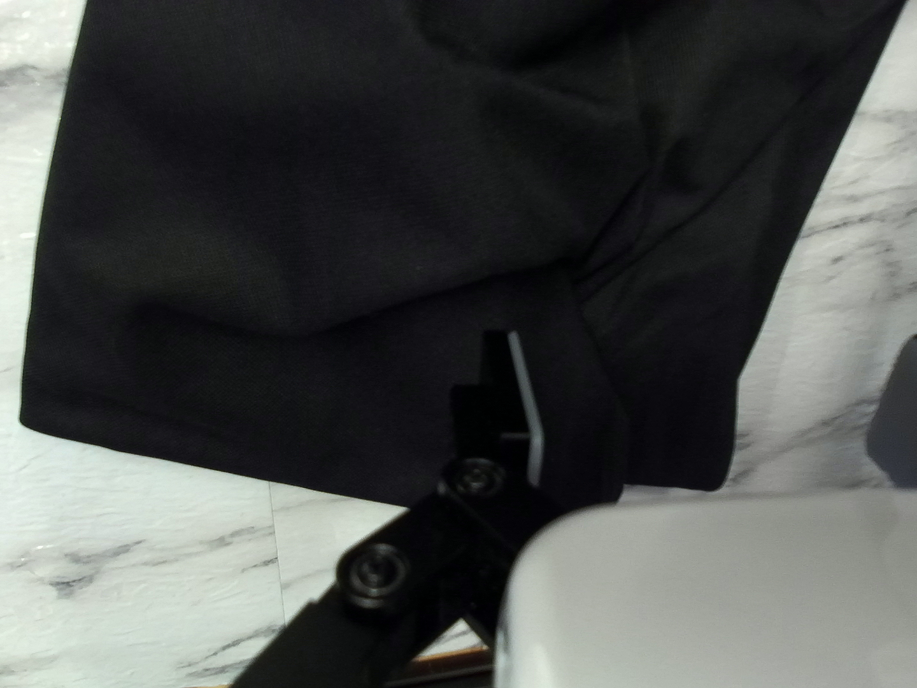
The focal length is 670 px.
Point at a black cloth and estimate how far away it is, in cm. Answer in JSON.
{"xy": [364, 180], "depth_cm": 19.2}
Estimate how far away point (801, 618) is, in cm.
6.6
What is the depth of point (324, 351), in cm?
21.3
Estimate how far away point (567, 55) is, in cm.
19.9
